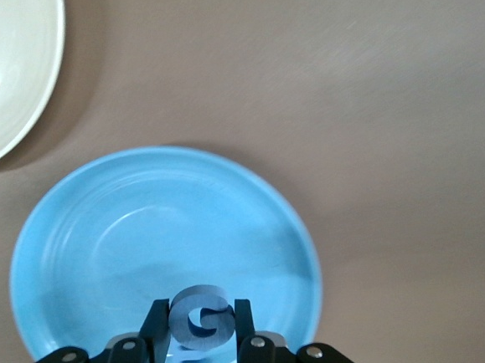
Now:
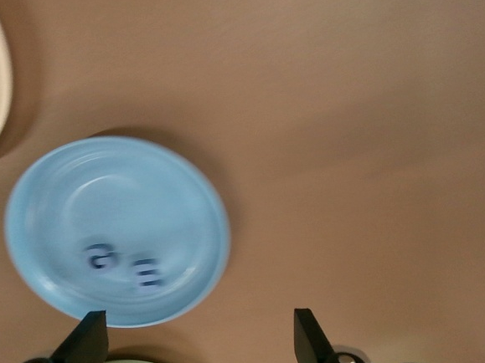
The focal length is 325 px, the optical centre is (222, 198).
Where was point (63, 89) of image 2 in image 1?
[122, 86]
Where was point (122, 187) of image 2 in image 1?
[176, 223]
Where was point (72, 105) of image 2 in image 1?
[130, 107]
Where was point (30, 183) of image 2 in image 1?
[56, 203]
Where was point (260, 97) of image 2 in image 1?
[380, 121]
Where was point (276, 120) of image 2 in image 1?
[397, 153]
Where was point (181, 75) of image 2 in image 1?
[279, 82]
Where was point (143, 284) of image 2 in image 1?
out of view
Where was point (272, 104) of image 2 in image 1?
[394, 132]
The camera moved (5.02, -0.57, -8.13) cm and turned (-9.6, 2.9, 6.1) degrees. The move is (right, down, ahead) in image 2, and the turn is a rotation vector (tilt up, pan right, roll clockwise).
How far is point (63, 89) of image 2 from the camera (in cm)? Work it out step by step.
Same point in image 1: (122, 86)
Lens distortion: small
With the camera's turn undone = (122, 86) rotated by (9.6, -2.9, -6.1) degrees = (80, 32)
Shift in y = 32 - 89 = -57 px
Pixels from centre = 32 - 198 = -166 px
Depth = (focal length * move down - pixels from centre * move ahead) / shift = (325 * (-0.57) - (-166) * (-8.13)) / (-57) = (-185.25 - 1349.58) / (-57) = -1534.83 / (-57) = 26.9 cm
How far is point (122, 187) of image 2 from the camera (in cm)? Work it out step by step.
Same point in image 1: (176, 223)
Lens distortion: small
With the camera's turn undone = (176, 223) rotated by (9.6, -2.9, -6.1) degrees = (159, 174)
Shift in x = 159 - 122 = 37 px
Pixels from centre = 159 - 222 = -63 px
Depth = (focal length * move right - pixels from centre * move ahead) / shift = (325 * 5.02 - (-63) * (-8.13)) / 37 = (1631.5 - 512.19) / 37 = 1119.31 / 37 = 30.3 cm
